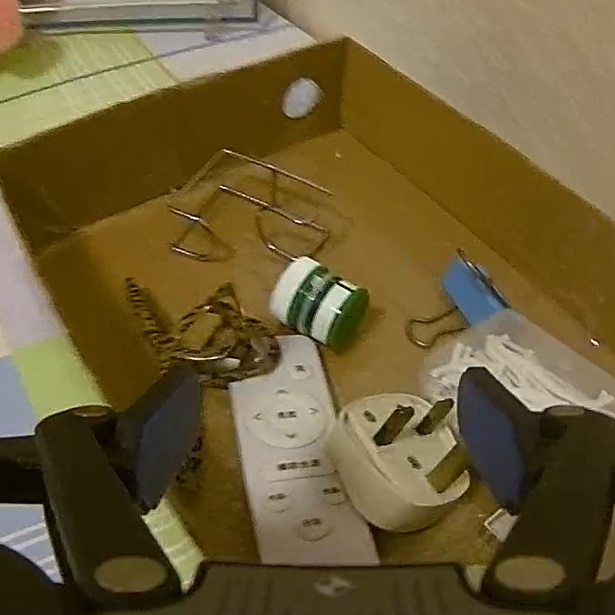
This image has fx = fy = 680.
### depth check: moving the white remote seen at (292, 456) to the shallow cardboard box seen at (169, 156), does it go closer to the camera or farther from it?
Farther.

### If the blue binder clip seen at (465, 292) were picked up and set down at the white remote seen at (292, 456), which way would it have moved across the image: left or right?
Left.

### When the green-and-white jar seen at (321, 308) is moved to the braided keychain seen at (205, 338), does it go right or left in the photo?
Left.

### Which is it in the photo: is the shallow cardboard box seen at (169, 156) to the left or to the right of the white remote seen at (292, 456)?
Left.

### Seen in the photo, is the white plug seen at (405, 466) positioned left or right of the braided keychain seen at (205, 338)?
Right.

### If the white plug seen at (405, 466) stays put, does the shallow cardboard box seen at (169, 156) need a nudge closer to the camera or farther from the camera to meet it?
Closer.

### I need to know whether the green-and-white jar seen at (321, 308) is too wide for fingers that open to 0.07 meters. Is it? True or false?
False.

### vertically in the picture, does the blue binder clip seen at (465, 292) go down or up to reach the white remote seen at (292, 456)?
Down.

